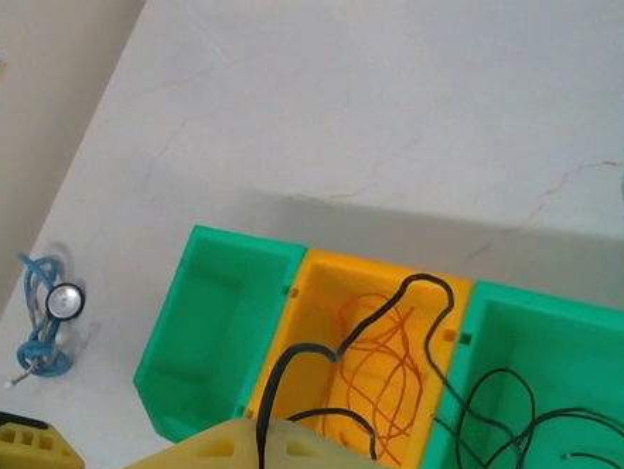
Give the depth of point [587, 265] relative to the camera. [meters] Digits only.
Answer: 0.378
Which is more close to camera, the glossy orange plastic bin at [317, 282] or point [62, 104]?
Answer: glossy orange plastic bin at [317, 282]
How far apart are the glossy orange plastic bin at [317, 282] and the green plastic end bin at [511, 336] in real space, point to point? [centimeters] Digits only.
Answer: 13.0
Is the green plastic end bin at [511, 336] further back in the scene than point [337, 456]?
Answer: Yep.
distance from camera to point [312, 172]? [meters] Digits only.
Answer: 0.526
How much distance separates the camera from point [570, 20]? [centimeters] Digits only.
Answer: 44.8
